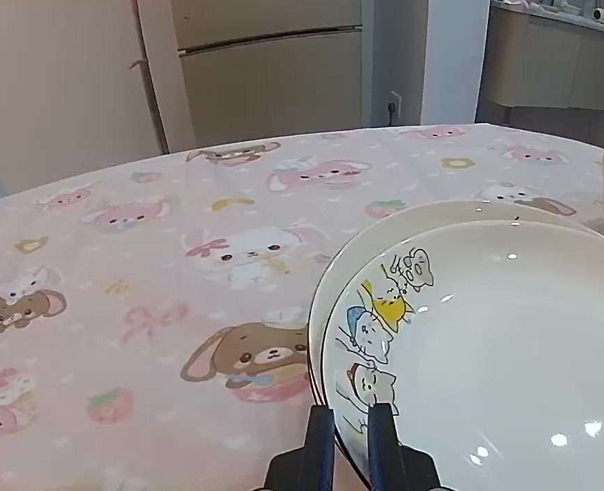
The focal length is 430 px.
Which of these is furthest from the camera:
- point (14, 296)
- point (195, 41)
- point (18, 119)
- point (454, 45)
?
point (18, 119)

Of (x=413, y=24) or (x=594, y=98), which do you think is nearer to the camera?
(x=413, y=24)

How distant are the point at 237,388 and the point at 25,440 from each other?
130 mm

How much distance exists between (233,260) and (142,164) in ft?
0.707

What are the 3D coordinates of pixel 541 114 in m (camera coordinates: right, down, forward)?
(1.266, -0.762, 1.979)

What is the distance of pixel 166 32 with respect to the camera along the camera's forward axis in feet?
3.980

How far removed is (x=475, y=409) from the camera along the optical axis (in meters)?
0.157

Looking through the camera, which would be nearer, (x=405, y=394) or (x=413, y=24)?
(x=405, y=394)

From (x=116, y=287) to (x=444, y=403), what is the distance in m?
0.225

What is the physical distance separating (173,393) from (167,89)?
1.342m

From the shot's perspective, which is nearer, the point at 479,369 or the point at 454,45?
the point at 479,369

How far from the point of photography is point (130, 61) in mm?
1388

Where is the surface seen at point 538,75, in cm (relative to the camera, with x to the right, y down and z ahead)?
(89.3, -70.3, 138.9)

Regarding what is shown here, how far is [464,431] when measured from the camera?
0.148m

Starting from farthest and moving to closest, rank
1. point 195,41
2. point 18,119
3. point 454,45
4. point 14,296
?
point 18,119 → point 454,45 → point 195,41 → point 14,296

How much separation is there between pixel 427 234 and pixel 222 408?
134 mm

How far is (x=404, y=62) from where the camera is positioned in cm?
144.2

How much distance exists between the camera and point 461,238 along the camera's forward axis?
0.211m

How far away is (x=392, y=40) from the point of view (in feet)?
4.837

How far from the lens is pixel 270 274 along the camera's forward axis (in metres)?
0.270

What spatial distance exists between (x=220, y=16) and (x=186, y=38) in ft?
0.341

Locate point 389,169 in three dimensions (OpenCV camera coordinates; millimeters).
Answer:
(77, -70, 376)

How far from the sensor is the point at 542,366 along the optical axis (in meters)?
0.168
